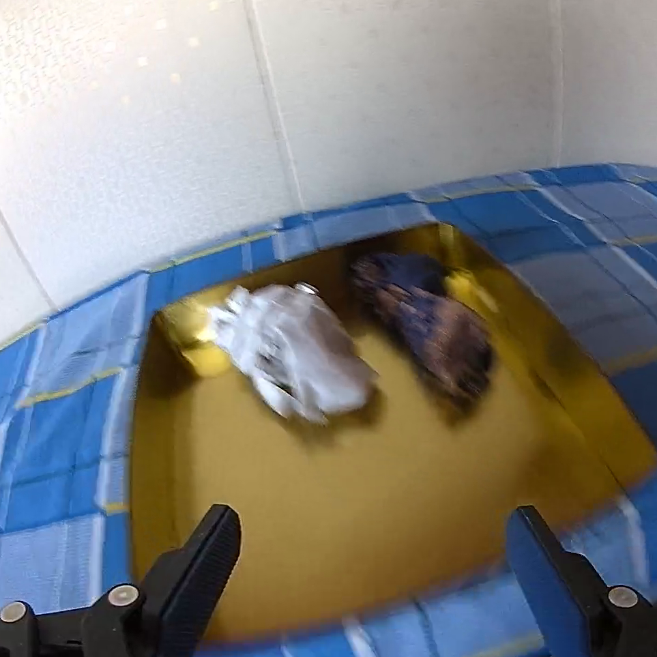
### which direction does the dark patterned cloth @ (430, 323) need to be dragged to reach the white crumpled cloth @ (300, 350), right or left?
Left.

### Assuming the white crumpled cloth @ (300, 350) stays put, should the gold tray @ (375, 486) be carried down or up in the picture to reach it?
Up.

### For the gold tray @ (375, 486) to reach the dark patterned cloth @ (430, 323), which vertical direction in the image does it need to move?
Up.

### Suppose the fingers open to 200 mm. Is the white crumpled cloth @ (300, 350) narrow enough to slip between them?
Yes.

